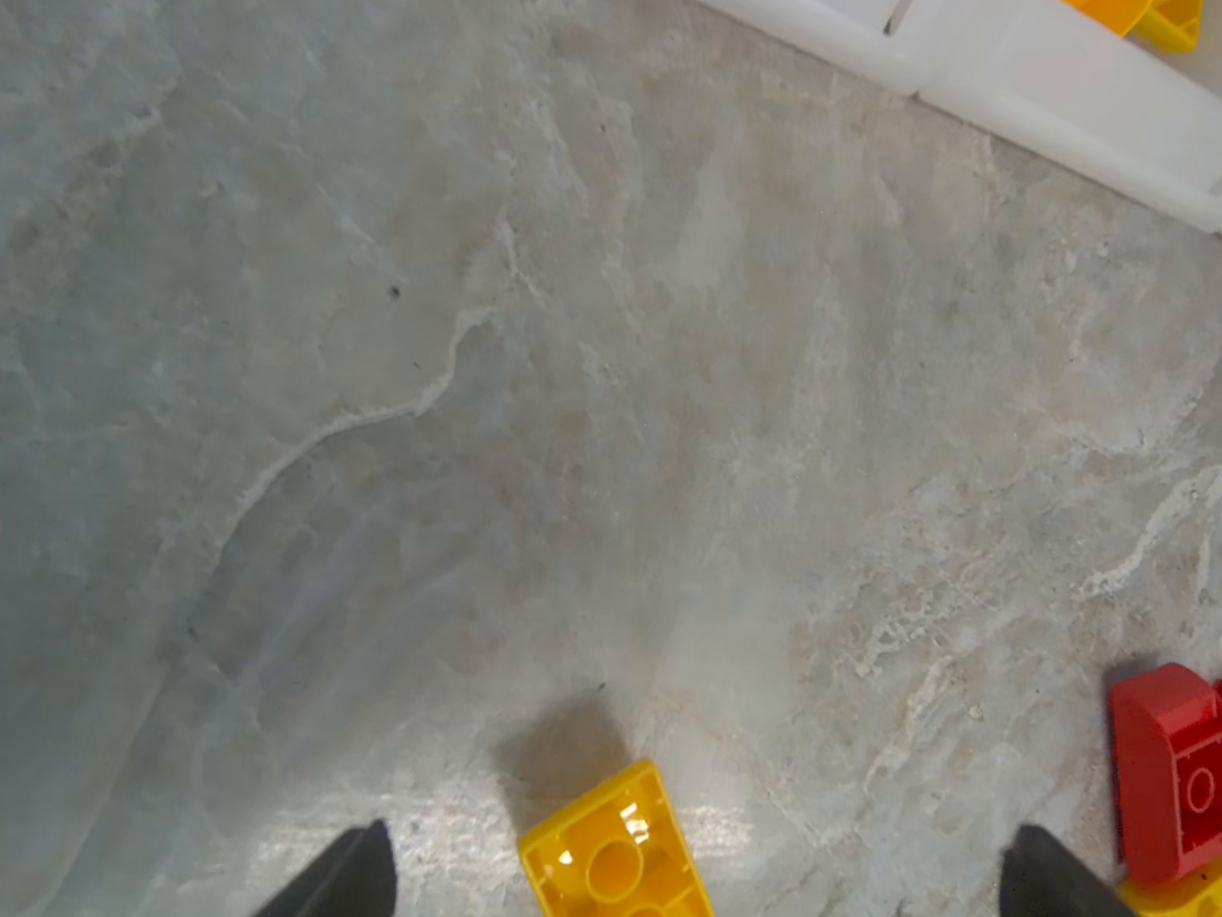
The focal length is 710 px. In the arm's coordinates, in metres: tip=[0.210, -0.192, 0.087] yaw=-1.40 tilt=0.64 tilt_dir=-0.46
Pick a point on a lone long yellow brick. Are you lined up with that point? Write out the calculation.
Lone long yellow brick: pixel (635, 915)
Going straight down, the gripper lands at: (554, 705)
Gap right in the picture ≈ 0.014 m
Gap up in the picture ≈ -0.039 m
Picture right, in the arm's axes = (cos(yaw), sin(yaw)) = (cos(-1.40), sin(-1.40)) = (0.170, -0.985)
Picture up, in the arm's axes = (-sin(yaw), cos(yaw)) = (0.985, 0.170)
Move = gap right × picture right + gap up × picture up = 0.014 × (0.170, -0.985) + (-0.039) × (0.985, 0.170) = (-0.036, -0.020) m
Goal = tip + move = (0.210, -0.192) + (-0.036, -0.020) = (0.174, -0.212) m
Length of the move = √((-0.036)² + (-0.020)²) = 0.041 m
Lined up (within 0.02 m)? 0.041 ≥ 0.02, so no
